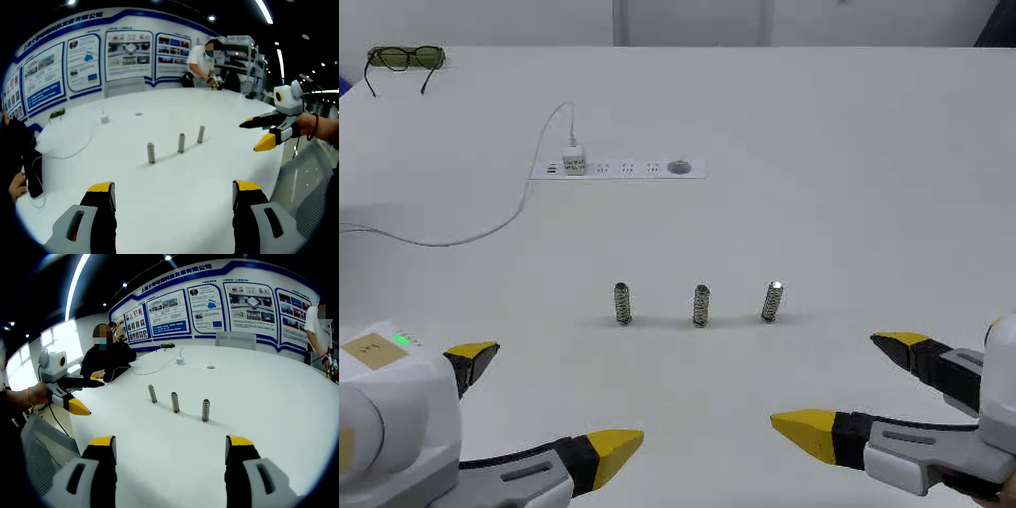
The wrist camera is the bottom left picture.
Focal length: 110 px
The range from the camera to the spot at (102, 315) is 346 cm.
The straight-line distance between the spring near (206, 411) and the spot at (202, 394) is 11 cm.
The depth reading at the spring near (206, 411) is 23 cm.
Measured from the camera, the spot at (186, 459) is 17 cm away.
